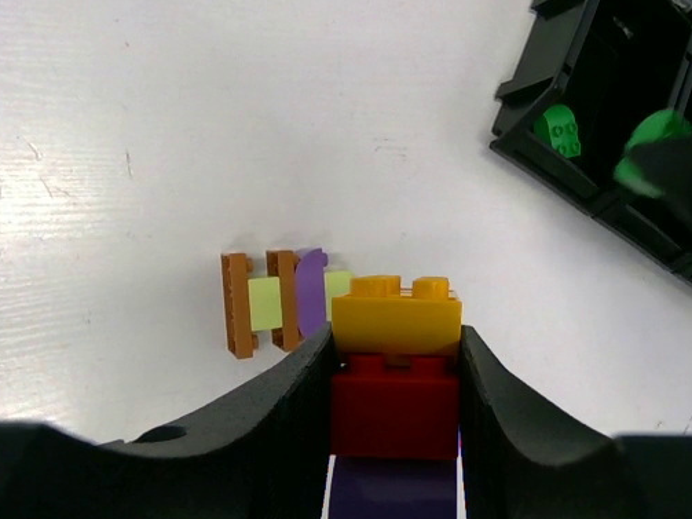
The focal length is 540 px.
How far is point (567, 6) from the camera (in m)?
0.424
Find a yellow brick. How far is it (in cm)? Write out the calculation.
Location: (383, 318)
Edges: (331, 313), (459, 318)
Span in pixels = √((459 − 331)² + (318 − 313)²) = 128 px
Actual span ≈ 3.1 cm
Distance = focal length × actual span / span in pixels = 540 × 3.1 / 128 = 13.1 cm
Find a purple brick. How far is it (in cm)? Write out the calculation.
Location: (380, 497)
Edges: (330, 495), (455, 499)
Span in pixels = √((455 − 330)² + (499 − 495)²) = 125 px
Actual span ≈ 2.9 cm
Distance = focal length × actual span / span in pixels = 540 × 2.9 / 125 = 12.5 cm
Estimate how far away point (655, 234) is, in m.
0.495
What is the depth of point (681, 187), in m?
0.299
